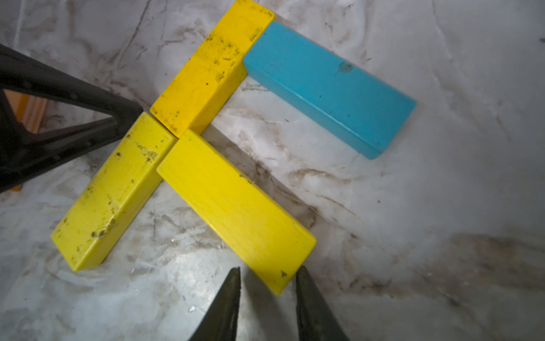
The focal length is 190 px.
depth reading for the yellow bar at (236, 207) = 3.8 in
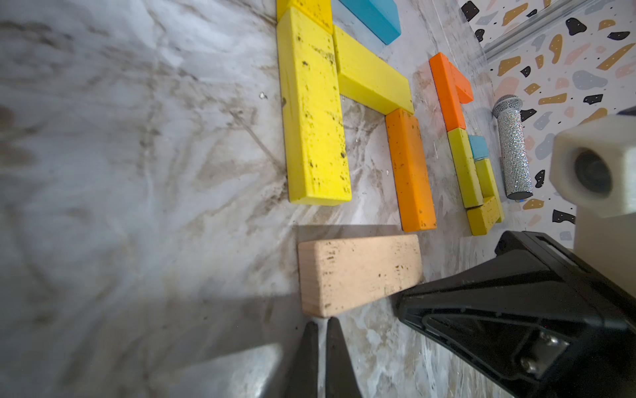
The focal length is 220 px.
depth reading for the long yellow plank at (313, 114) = 4.1 in
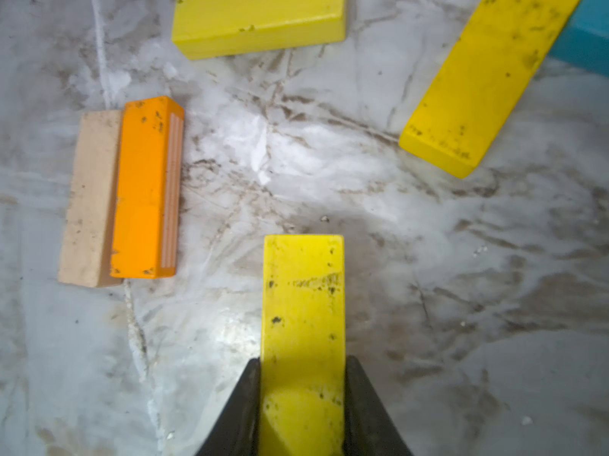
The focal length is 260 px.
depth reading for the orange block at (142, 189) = 5.1 in
